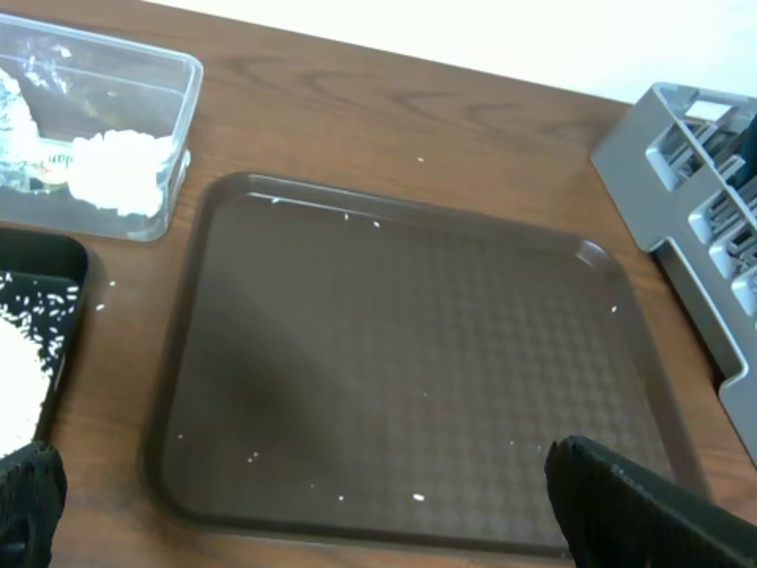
1. Relative to my gripper, is the brown serving tray at <410, 338> on the left or the right? Answer in JSON.
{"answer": "right"}
2. How far away along the pointing direction is the brown serving tray at <410, 338> from the gripper fingertips? (Unit: meters) Answer in JSON.
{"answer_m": 0.282}
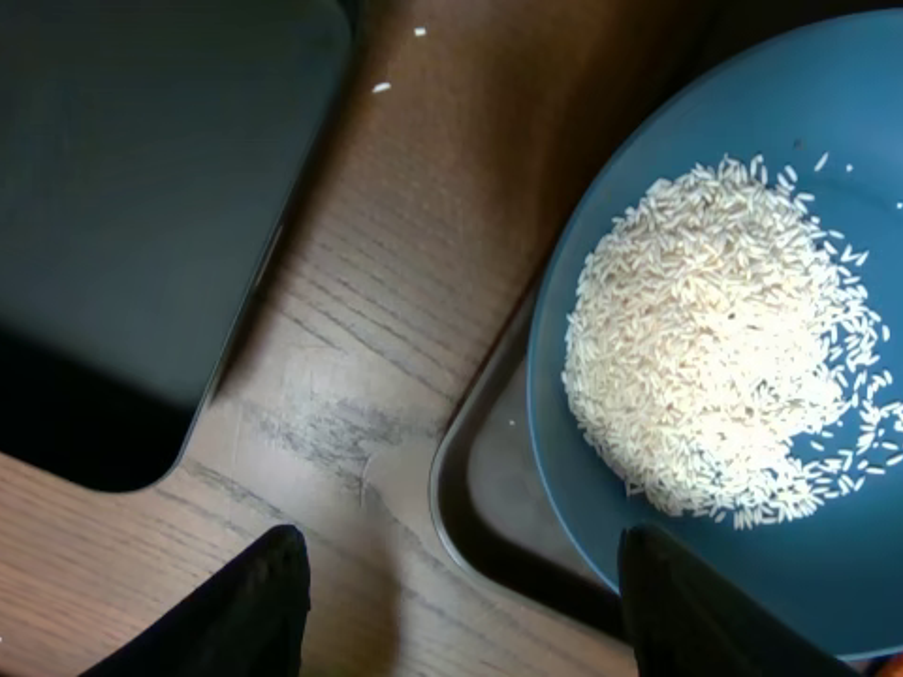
3. Relative to my gripper, is the rice at <717, 309> on the left or the right? Answer in JSON.
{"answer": "right"}
4. How far away along the pointing direction is the rice at <717, 309> from the gripper fingertips? (Unit: meters) Answer in JSON.
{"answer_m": 0.128}
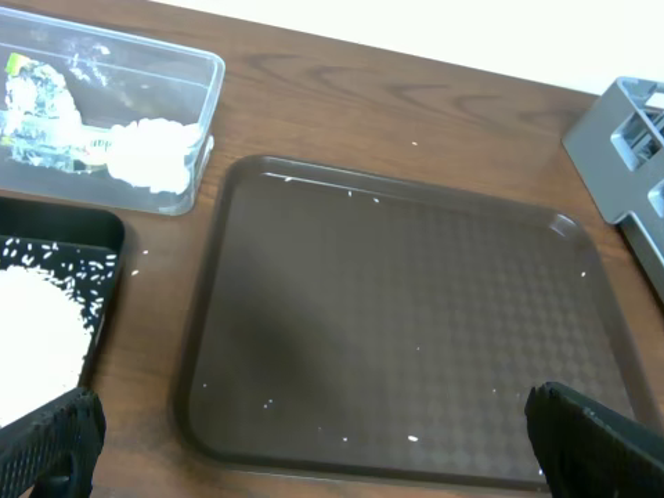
5. Relative to my gripper, is the brown serving tray at <404, 298> on the left or the right? Answer in JSON.
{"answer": "right"}
6. How far away along the pointing direction is the brown serving tray at <404, 298> from the gripper fingertips? (Unit: meters) Answer in JSON.
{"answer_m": 0.284}
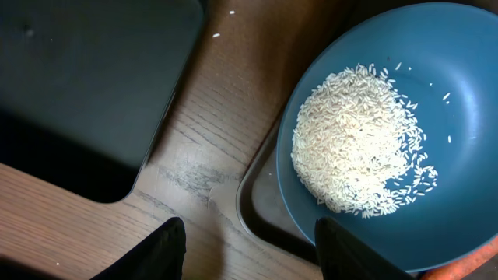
7. Relative to my gripper, is the dark-blue bowl at <438, 36> on the left or the right? Answer in JSON.
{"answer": "right"}
8. How far away along the pointing direction is the rice at <355, 128> from the gripper fingertips? (Unit: meters) Answer in JSON.
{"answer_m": 0.127}
